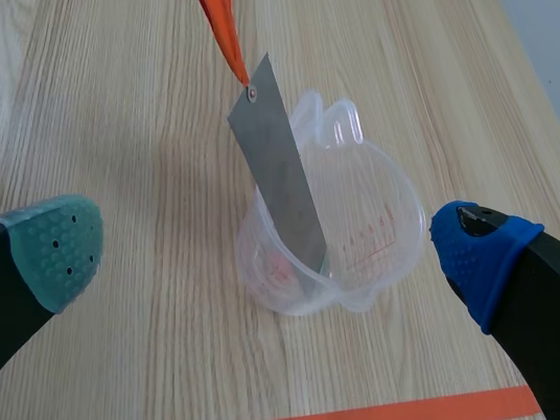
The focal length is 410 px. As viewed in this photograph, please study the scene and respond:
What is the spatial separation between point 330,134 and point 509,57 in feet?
1.384

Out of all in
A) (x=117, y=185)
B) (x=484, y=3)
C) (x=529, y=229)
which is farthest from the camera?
(x=484, y=3)

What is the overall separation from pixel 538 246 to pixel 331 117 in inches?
6.75

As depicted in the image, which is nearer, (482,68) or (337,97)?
(337,97)

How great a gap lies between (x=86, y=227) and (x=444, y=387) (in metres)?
0.260

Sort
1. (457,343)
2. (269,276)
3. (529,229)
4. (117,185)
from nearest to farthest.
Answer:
(529,229) → (269,276) → (117,185) → (457,343)

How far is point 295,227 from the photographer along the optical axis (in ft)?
0.738

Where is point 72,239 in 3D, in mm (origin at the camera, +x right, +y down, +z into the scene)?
(-49, 7, 100)

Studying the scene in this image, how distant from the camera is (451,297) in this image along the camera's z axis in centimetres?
30.9

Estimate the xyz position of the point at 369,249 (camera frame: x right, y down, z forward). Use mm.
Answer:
(56, 24, 251)

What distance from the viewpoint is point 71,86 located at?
280 millimetres

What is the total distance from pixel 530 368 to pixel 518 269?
20 millimetres

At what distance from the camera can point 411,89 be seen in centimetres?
40.6

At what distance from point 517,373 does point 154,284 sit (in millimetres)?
270

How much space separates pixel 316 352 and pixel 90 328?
0.424 feet

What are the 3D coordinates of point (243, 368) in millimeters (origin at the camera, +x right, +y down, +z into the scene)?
(-20, 91, 237)

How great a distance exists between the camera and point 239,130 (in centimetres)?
16.0

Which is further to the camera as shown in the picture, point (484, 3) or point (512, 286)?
point (484, 3)

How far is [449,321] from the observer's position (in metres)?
0.298

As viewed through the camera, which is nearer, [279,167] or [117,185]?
[279,167]

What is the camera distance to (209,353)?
9.22 inches

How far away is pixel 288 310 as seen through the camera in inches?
9.77

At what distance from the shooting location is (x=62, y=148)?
0.847 feet
